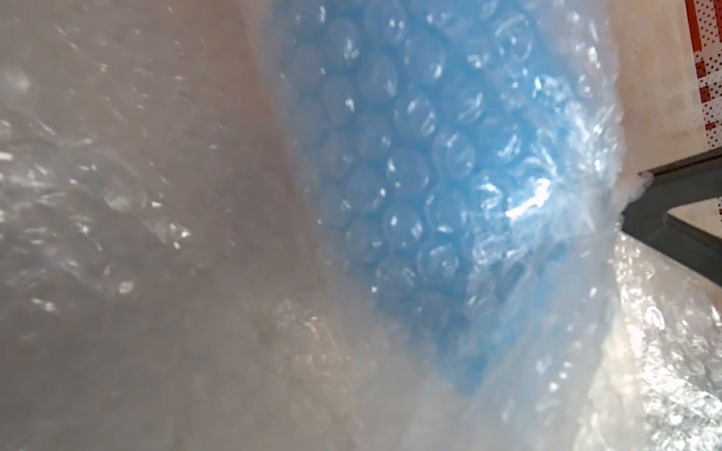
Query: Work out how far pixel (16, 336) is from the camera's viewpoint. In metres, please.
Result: 0.133
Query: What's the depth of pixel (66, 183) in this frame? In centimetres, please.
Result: 14.4
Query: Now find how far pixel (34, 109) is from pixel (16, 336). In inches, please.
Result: 2.1
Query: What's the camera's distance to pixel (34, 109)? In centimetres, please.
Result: 14.3
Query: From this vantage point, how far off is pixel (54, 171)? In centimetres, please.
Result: 14.3
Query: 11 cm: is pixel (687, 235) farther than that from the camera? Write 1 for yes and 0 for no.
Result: 1
